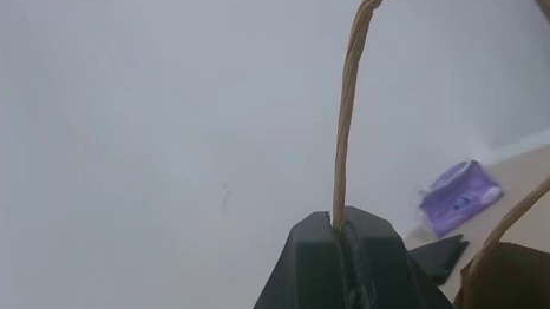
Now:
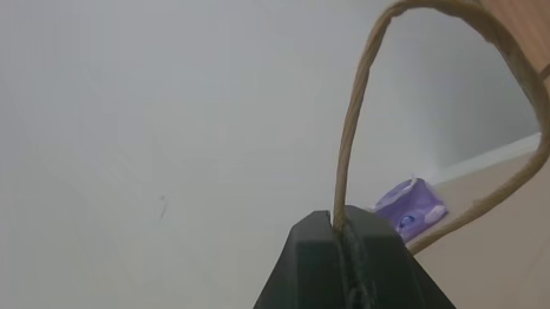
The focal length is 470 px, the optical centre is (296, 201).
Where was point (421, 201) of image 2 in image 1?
[476, 183]
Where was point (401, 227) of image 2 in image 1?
[456, 208]
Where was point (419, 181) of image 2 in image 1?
[473, 163]
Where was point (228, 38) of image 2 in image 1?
[278, 28]
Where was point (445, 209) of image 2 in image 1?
[501, 190]
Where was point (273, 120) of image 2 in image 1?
[324, 107]
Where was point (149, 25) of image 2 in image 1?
[203, 19]
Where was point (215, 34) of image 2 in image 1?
[266, 25]
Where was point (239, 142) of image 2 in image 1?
[292, 129]
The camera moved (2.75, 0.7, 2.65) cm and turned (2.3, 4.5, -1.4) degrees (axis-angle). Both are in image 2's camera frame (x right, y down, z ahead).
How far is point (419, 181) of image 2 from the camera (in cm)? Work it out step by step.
In image 1: (473, 163)
Lens distortion: small
Without the rotation = (473, 163) rotated by (-2.3, -4.5, 1.4) degrees = (432, 186)
Disparity in x = 432 − 419 = 13 px
Pixels from centre = 432 − 296 = 136 px
Depth = (focal length × move right − pixels from centre × move ahead) ÷ disparity = (470 × 2.75 − 136 × 2.65) ÷ 13 = (1292.5 − 360.4) ÷ 13 = 932.1 ÷ 13 = 71.7 cm
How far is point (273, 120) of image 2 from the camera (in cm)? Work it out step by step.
In image 1: (324, 107)
Lens distortion: small
Without the rotation = (324, 107) rotated by (-2.3, -4.5, 1.4) degrees = (289, 127)
Disparity in x = 289 − 273 = 16 px
Pixels from centre = 289 − 296 = -7 px
Depth = (focal length × move right − pixels from centre × move ahead) ÷ disparity = (470 × 2.75 − (-7) × 2.65) ÷ 16 = (1292.5 − (-18.55)) ÷ 16 = 1311.05 ÷ 16 = 81.9 cm
